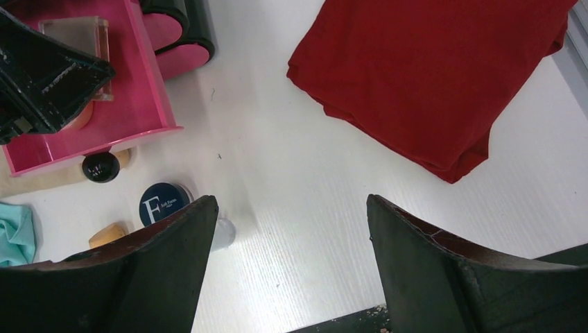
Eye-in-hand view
Estimate the true distance between point 71,28 and point 148,164.
Options: 19.3 centimetres | 29.8 centimetres
19.3 centimetres
Estimate the true distance between point 376,115 and point 514,121.
Options: 7.4 centimetres | 14.2 centimetres | 27.4 centimetres
14.2 centimetres
Estimate the true distance between point 551,107 and point 210,187.
Options: 38.6 centimetres | 17.6 centimetres | 84.5 centimetres
38.6 centimetres
